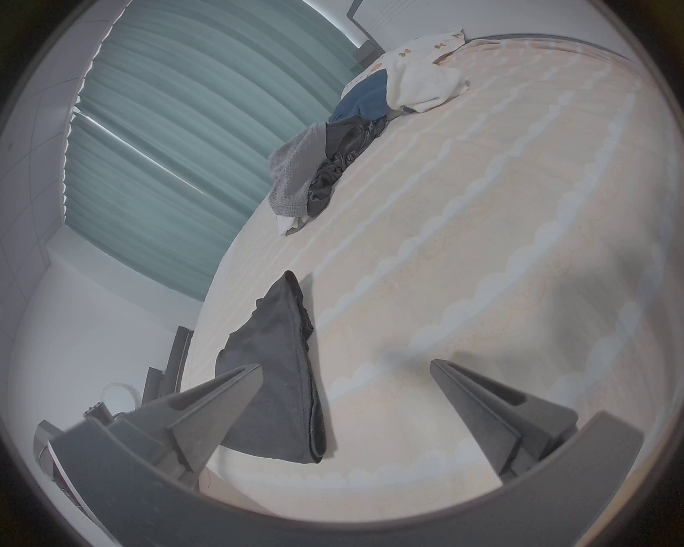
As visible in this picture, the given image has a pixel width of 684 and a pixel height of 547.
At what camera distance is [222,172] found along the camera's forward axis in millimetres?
1277

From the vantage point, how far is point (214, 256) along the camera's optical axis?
73.14 inches

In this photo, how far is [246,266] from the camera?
58.5 cm

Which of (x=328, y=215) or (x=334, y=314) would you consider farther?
(x=328, y=215)

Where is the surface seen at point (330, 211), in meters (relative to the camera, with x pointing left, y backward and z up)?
(0.018, -0.312, 0.110)

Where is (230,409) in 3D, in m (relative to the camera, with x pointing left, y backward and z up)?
(0.047, -0.060, -0.058)

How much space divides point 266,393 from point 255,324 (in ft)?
0.40

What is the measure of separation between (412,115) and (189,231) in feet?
7.08

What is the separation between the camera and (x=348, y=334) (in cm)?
16.7

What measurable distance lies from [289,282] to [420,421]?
20.9 cm

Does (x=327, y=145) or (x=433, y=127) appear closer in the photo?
(x=433, y=127)

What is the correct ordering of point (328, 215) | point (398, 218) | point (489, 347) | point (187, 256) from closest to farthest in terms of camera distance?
point (489, 347) → point (398, 218) → point (328, 215) → point (187, 256)

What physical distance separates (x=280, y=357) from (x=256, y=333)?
84 millimetres

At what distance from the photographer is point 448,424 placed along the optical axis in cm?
8.1

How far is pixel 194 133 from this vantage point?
0.98 m

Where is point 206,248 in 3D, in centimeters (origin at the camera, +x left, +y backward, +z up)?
(149.3, -176.4, 28.5)

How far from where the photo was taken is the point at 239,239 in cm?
116.9

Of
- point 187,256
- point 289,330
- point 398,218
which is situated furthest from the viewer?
point 187,256

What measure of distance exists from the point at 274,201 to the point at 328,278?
0.686 feet

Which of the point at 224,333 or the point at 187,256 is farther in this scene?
the point at 187,256

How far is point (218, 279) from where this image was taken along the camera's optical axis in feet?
3.50

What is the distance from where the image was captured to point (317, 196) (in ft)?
1.07

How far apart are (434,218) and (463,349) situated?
11.4cm
